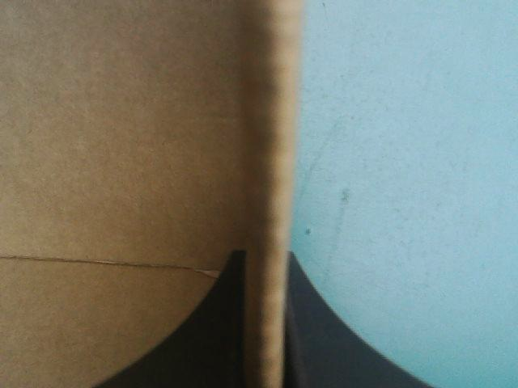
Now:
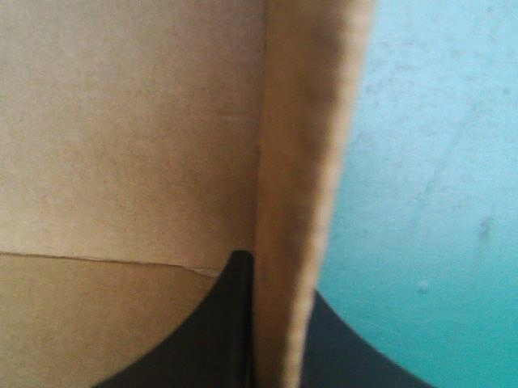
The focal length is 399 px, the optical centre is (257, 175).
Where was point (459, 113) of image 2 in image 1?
[327, 127]
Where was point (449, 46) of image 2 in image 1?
[321, 92]
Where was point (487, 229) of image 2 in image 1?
[346, 196]
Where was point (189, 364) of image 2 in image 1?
on the gripper
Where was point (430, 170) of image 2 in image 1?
[312, 158]
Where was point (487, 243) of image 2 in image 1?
[346, 205]
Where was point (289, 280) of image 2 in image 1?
on the gripper
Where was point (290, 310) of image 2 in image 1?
on the gripper
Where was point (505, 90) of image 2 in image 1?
[351, 117]
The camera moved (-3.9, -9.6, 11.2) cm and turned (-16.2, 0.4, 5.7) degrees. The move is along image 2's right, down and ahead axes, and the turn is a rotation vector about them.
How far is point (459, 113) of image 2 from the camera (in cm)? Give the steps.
Same point in image 1: (327, 127)
Lens distortion: small
With the camera's turn undone = (327, 127) rotated by (16.2, -0.4, -5.7) degrees = (318, -2)
Disparity in x = 318 - 459 = -141 px
Pixels from centre = 318 - 257 = 61 px
Depth = (focal length * move right - pixels from centre * move ahead) / disparity = (399 * (-3.9) - 61 * 11.2) / (-141) = (-1556.1 - 683.2) / (-141) = -2239.3 / (-141) = 15.9 cm
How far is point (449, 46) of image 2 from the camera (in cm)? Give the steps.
Same point in image 1: (321, 92)
Lens distortion: small
With the camera's turn undone = (321, 92) rotated by (16.2, -0.4, -5.7) degrees = (310, -43)
Disparity in x = 310 - 449 = -139 px
Pixels from centre = 310 - 257 = 53 px
Depth = (focal length * move right - pixels from centre * move ahead) / disparity = (399 * (-3.9) - 53 * 11.2) / (-139) = (-1556.1 - 593.6) / (-139) = -2149.7 / (-139) = 15.5 cm
